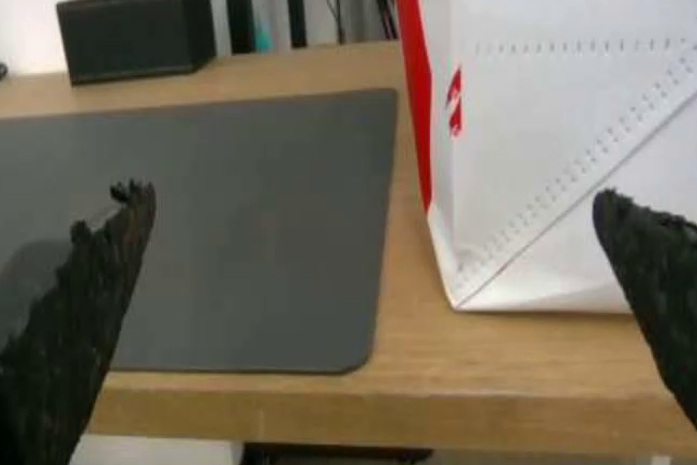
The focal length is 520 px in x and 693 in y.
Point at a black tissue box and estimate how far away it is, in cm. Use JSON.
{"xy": [146, 31], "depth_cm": 77.8}
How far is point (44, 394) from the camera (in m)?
0.082
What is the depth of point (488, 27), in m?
0.221
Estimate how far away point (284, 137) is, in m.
0.516
